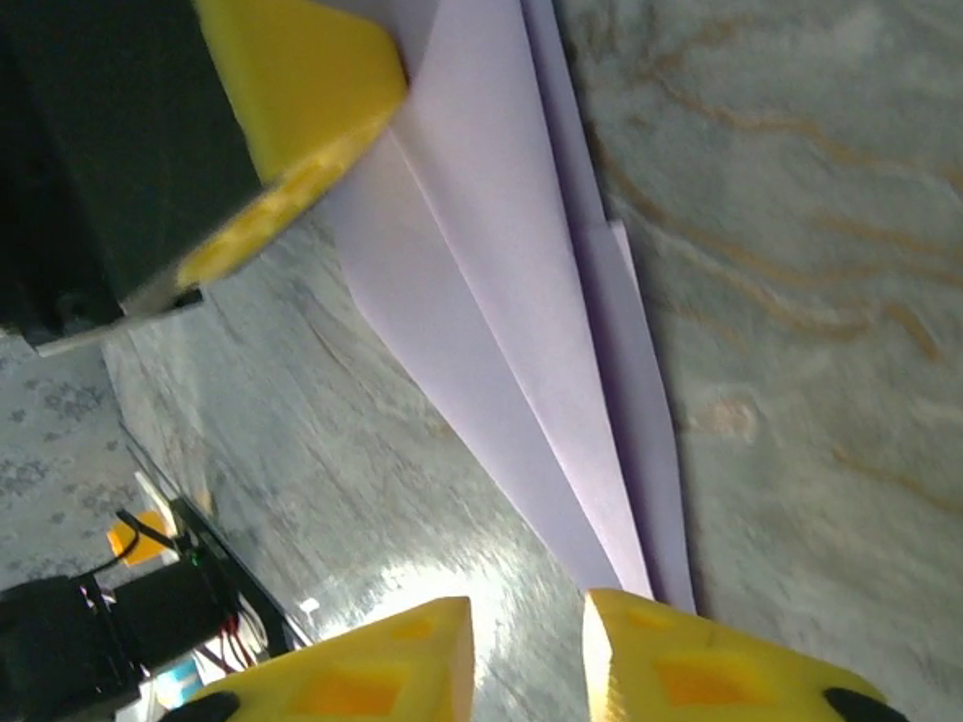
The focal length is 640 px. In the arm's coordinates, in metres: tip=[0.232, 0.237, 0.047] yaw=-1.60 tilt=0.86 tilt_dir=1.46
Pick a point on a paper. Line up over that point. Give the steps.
Paper: at (491, 271)
Going straight down, the gripper lands at: (674, 529)
Error right in the picture ≈ -0.047 m
Error up in the picture ≈ 0.041 m
Picture right, in the arm's axes = (cos(yaw), sin(yaw)) = (cos(-1.60), sin(-1.60)) = (-0.029, -1.000)
Picture up, in the arm's axes = (-sin(yaw), cos(yaw)) = (1.000, -0.029)
Move = error right × picture right + error up × picture up = -0.047 × (-0.029, -1.000) + 0.041 × (1.000, -0.029) = (0.042, 0.046) m
Goal = tip + move = (0.232, 0.237) + (0.042, 0.046) = (0.274, 0.283) m
Distance to move = √(0.042² + 0.046²) = 0.062 m
Already lined up (within 0.02 m)? 0.062 ≥ 0.02, so no
